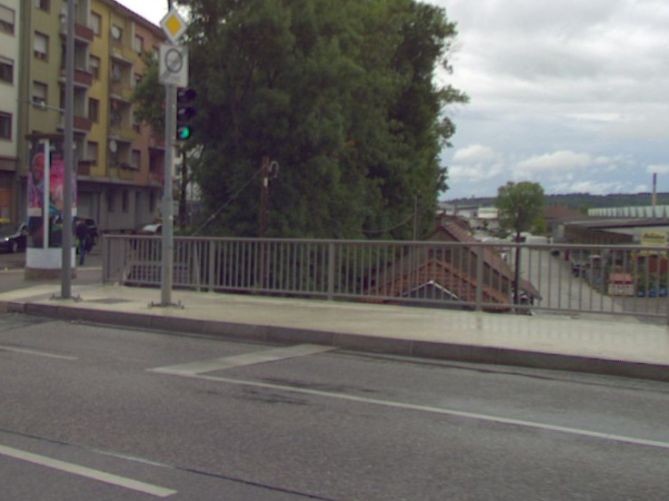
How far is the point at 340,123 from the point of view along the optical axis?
3441cm

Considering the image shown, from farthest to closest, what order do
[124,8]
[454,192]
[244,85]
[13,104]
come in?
[124,8], [13,104], [244,85], [454,192]

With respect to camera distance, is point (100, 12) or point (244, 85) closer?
point (244, 85)

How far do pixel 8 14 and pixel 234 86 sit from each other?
68.9 feet

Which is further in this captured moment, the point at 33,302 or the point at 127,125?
the point at 127,125

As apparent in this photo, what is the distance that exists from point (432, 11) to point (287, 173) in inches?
1168

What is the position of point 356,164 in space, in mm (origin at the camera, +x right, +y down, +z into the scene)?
(1054, -4182, 46178)

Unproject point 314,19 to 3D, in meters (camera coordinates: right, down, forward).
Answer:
(-0.77, -8.51, 34.46)

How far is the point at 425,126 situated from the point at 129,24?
2223 cm

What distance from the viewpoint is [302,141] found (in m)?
40.2

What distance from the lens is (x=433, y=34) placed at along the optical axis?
62.4 m

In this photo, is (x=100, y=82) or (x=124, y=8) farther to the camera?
(x=124, y=8)

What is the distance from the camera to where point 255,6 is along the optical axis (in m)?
31.6

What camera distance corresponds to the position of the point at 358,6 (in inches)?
1310

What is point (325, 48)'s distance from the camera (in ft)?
102

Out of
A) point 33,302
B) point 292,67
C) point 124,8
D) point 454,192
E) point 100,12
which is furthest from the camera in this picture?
point 124,8

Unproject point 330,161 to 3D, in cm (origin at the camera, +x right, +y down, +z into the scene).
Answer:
(-21, -333, 3528)

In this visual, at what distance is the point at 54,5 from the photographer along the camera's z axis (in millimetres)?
52581

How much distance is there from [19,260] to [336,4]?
78.7 feet

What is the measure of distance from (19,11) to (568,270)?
144 feet

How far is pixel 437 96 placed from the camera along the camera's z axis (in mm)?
61862

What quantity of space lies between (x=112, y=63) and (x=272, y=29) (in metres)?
33.7

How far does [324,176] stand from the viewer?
37.0 metres
